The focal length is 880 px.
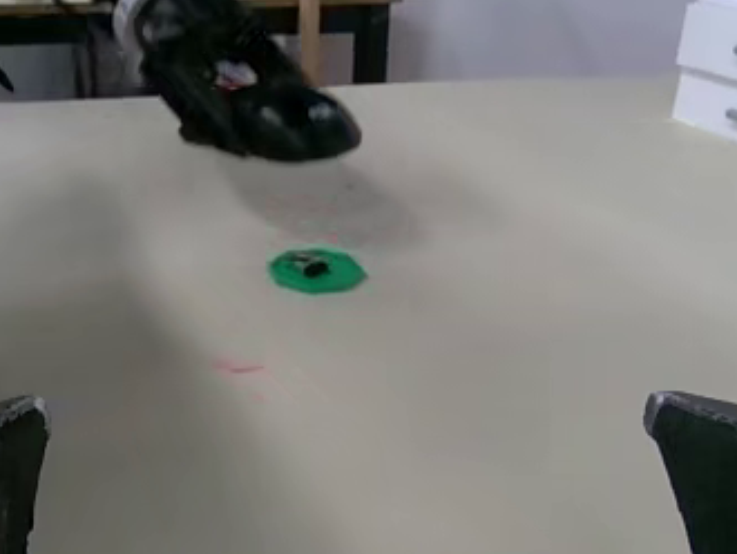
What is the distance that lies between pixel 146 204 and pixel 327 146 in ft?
0.373

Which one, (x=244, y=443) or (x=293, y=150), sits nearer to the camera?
(x=244, y=443)

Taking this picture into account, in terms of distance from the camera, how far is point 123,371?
0.355 m

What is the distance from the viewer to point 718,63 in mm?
794

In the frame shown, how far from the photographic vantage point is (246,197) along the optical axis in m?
0.544

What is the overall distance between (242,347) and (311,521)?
123 mm

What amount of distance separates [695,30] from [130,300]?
0.600 meters

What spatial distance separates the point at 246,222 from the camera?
1.672 ft

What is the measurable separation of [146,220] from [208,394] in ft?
0.619

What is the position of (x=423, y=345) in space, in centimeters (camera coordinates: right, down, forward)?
(2.3, 2.9, 39.4)

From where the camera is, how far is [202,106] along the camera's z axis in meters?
0.525

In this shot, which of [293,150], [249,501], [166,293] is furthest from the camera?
[293,150]

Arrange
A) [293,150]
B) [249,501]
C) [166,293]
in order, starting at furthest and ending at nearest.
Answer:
[293,150]
[166,293]
[249,501]

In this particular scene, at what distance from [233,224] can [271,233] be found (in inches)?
0.93

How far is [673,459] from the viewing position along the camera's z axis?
0.103 metres

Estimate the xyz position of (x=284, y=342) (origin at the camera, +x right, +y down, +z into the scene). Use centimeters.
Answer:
(-3.7, 2.8, 38.7)

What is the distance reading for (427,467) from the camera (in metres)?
0.307

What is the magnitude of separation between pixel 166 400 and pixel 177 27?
250 mm

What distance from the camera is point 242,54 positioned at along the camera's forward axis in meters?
0.528

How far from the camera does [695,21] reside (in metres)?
0.811

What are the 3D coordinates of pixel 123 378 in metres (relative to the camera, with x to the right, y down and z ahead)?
(-0.100, 0.040, 0.351)
